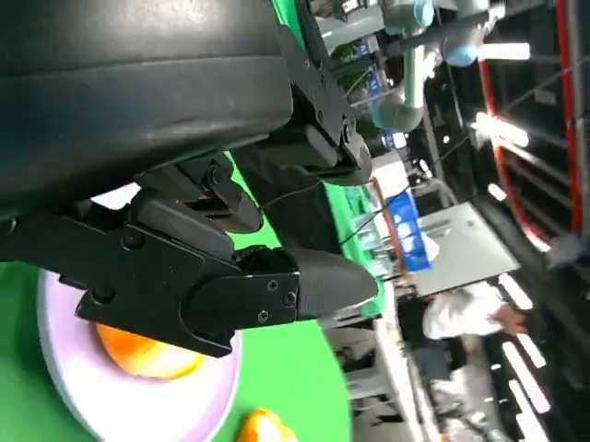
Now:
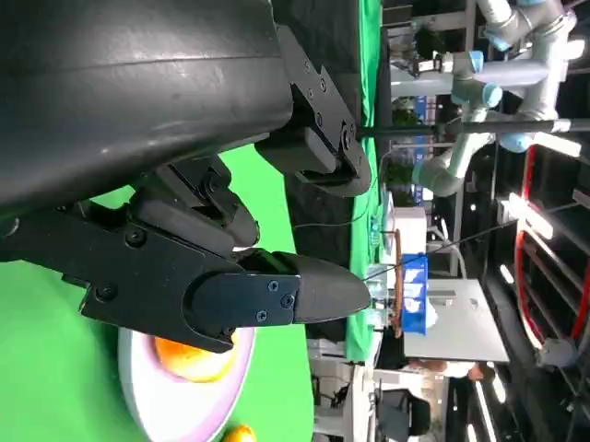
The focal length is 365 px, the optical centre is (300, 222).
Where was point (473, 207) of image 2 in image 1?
[446, 140]
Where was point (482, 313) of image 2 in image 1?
[481, 232]
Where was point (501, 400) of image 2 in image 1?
[526, 307]
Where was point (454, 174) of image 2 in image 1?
[412, 106]
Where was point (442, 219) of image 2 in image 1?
[421, 160]
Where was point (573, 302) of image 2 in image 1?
[565, 198]
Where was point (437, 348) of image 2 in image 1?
[448, 277]
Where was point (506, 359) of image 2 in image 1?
[517, 267]
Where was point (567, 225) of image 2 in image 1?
[537, 126]
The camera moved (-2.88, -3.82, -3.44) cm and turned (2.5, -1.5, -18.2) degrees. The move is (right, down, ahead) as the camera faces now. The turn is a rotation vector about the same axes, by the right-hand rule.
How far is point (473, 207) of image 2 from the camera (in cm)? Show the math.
Match in image 1: (446, 140)
Lens distortion: small
Without the rotation = (446, 140) rotated by (-2.5, 1.5, 18.2) degrees = (472, 207)
Shift in x = 472 − 473 = -1 px, too small to triangulate
Estimated depth ≈ 578.8 cm
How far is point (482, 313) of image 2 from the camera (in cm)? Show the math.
Match in image 1: (481, 232)
Lens distortion: small
Without the rotation = (481, 232) rotated by (-2.5, 1.5, 18.2) degrees = (479, 307)
Shift in y = 307 − 313 = -6 px, too small to triangulate
Estimated depth ≈ 145.3 cm
